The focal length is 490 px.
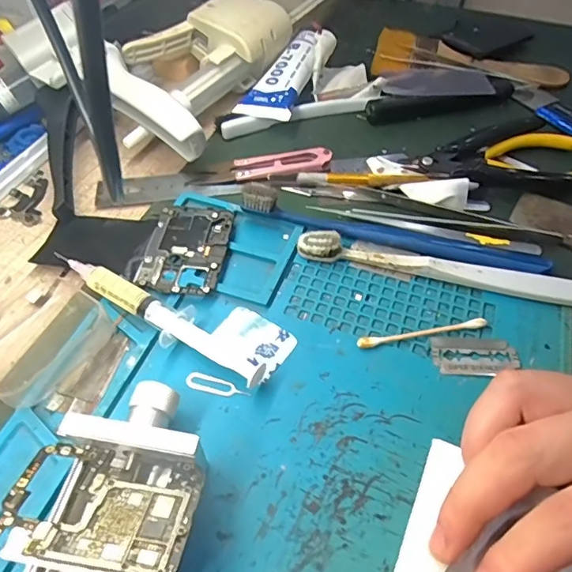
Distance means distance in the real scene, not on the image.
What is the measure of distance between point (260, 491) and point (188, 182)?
21.4 centimetres

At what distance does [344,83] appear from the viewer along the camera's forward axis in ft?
1.36

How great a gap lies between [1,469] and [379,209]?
0.25 m

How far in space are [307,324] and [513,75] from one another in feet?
1.00

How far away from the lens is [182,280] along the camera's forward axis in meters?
0.28

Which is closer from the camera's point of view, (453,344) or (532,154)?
(453,344)

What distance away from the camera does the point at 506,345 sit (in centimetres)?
25.5

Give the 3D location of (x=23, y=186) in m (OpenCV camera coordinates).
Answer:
(-0.183, -0.070, 0.341)

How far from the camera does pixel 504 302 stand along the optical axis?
273mm

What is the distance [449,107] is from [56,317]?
0.32 metres

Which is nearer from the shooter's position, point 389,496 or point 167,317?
point 389,496

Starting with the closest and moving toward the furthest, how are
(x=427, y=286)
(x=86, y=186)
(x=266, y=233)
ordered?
1. (x=427, y=286)
2. (x=266, y=233)
3. (x=86, y=186)

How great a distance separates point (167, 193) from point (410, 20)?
334mm

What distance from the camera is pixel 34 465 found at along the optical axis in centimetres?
19.5

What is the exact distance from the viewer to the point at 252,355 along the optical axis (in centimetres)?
25.5

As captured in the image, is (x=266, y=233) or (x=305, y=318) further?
(x=266, y=233)

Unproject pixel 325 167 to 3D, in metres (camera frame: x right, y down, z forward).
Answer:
(0.028, -0.084, 0.348)

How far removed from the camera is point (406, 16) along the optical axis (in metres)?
0.50

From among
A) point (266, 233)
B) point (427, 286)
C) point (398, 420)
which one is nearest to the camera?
point (398, 420)

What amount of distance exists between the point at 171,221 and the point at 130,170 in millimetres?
76

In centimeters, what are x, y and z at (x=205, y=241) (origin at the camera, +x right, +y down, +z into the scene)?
(-4.9, -2.7, 29.7)

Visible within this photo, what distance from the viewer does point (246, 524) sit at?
20.5 centimetres

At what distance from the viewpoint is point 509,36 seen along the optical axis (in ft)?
1.49
